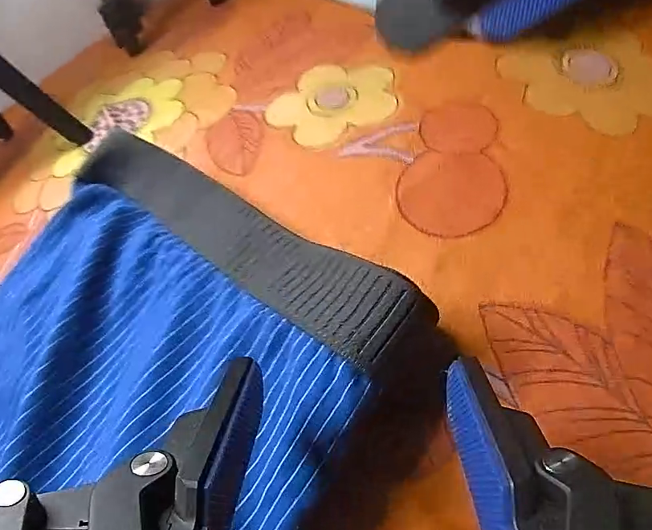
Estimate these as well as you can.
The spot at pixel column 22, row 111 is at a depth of 36.9 cm.
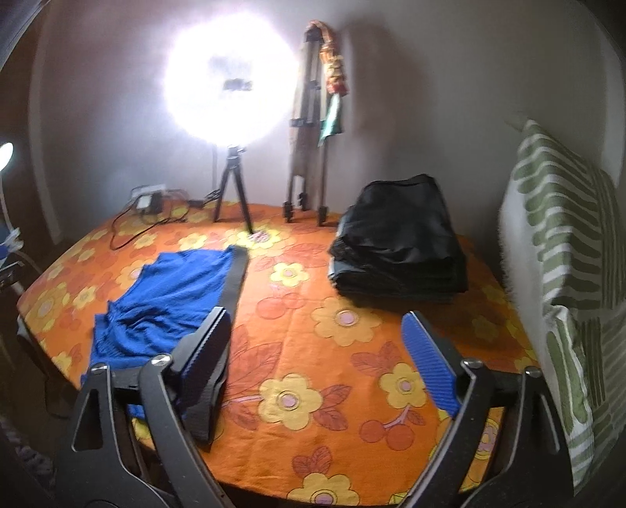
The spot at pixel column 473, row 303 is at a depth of 41.3 cm.
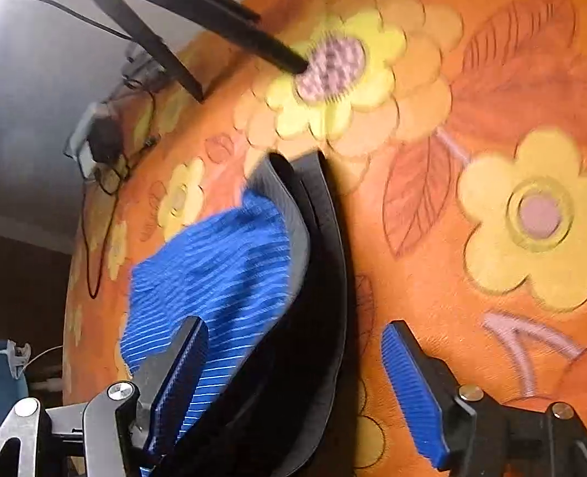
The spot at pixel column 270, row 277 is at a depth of 16.3 cm.
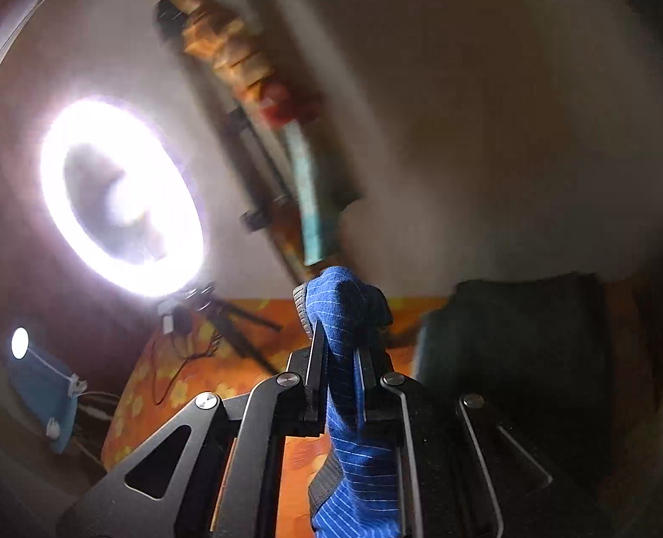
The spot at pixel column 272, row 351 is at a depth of 45.6 cm.
